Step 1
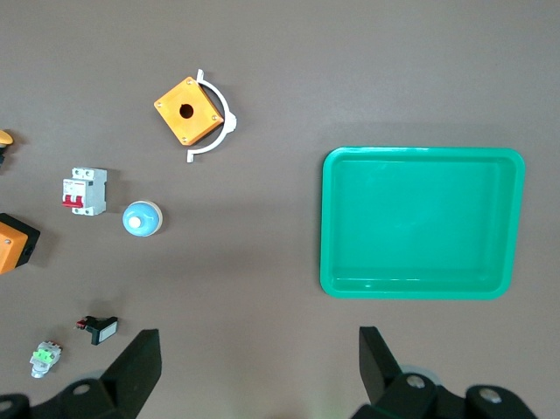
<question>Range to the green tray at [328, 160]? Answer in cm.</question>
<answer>55.8</answer>
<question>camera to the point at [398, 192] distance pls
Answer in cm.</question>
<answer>58.9</answer>
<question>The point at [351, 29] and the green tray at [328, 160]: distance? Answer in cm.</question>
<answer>21.7</answer>
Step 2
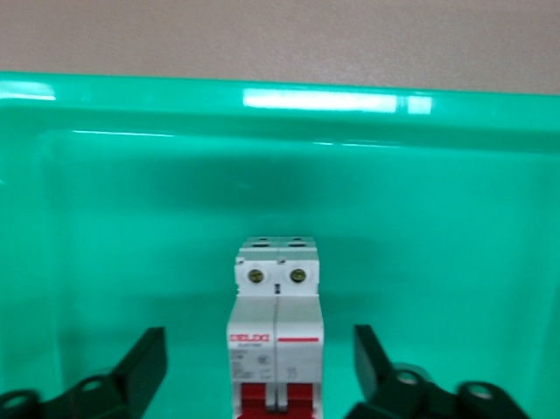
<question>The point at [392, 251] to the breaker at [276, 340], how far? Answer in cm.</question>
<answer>9.0</answer>
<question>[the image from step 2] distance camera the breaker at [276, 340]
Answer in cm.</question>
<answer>12.5</answer>
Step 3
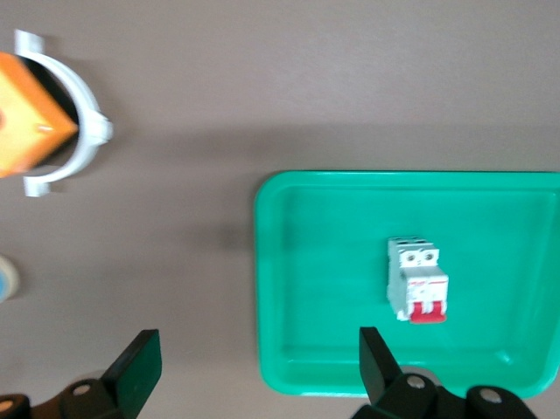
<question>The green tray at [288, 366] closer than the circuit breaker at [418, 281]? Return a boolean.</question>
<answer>False</answer>
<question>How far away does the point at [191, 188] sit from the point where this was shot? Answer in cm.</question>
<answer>35.1</answer>
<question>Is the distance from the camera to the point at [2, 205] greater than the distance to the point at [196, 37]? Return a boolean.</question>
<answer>True</answer>
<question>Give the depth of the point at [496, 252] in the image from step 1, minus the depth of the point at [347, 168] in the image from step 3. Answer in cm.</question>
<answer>24.8</answer>
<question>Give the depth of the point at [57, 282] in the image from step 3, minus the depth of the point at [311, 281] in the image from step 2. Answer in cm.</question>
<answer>24.2</answer>
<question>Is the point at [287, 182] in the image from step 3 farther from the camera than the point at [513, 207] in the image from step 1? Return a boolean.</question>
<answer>False</answer>
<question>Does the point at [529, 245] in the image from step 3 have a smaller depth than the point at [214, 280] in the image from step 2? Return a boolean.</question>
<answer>False</answer>
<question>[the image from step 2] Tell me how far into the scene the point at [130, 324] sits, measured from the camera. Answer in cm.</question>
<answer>20.0</answer>
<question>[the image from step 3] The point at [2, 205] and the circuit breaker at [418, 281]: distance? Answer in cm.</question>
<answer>43.4</answer>
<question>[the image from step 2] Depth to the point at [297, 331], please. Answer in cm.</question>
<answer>12.5</answer>
